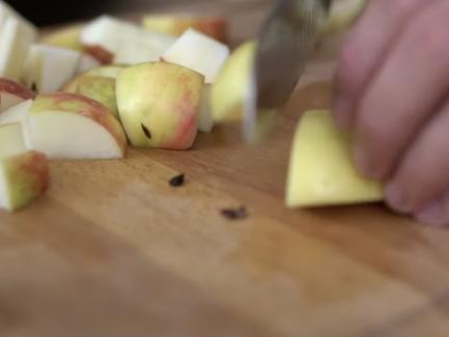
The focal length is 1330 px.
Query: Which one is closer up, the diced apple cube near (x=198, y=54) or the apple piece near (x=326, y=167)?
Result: the apple piece
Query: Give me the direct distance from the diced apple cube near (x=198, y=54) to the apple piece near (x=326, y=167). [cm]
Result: about 12.6 cm
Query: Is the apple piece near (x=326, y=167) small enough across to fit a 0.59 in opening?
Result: nope
